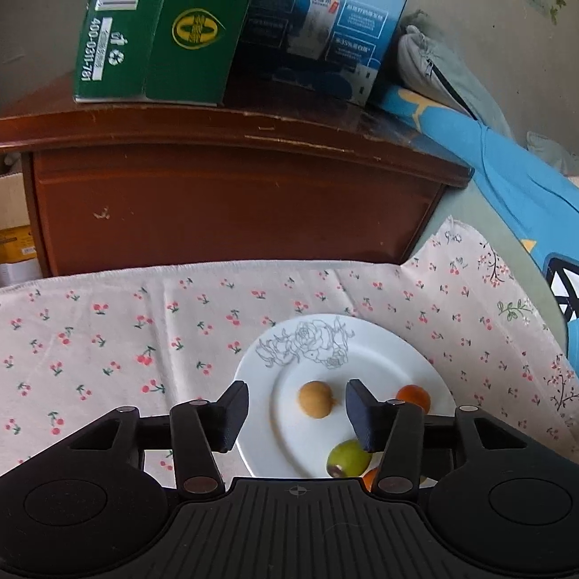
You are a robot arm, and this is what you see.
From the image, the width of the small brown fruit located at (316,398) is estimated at 2.8 cm.
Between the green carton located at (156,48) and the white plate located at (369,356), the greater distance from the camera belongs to the white plate.
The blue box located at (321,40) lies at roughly 36.4 cm from the camera.
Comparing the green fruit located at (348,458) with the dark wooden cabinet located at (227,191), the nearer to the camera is the green fruit.
